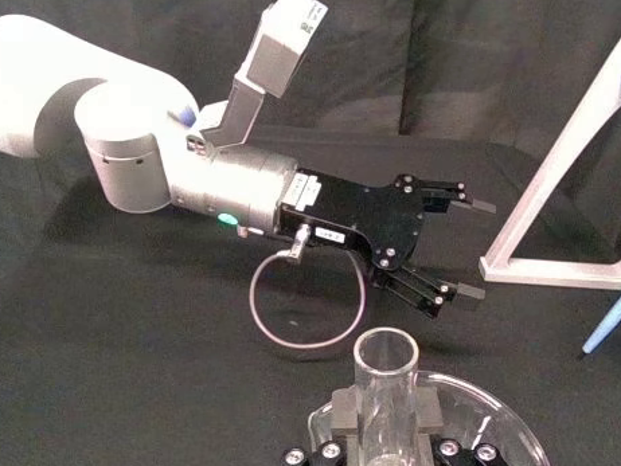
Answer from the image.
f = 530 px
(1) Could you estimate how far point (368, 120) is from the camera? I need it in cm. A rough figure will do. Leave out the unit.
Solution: 79
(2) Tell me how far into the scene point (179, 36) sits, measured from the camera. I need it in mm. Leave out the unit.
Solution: 749
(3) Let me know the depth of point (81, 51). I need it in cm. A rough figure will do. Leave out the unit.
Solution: 41
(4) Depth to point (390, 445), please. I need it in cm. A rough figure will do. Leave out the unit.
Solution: 14
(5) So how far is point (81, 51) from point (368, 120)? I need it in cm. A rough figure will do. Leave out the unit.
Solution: 47
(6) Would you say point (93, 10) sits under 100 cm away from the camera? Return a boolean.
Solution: true
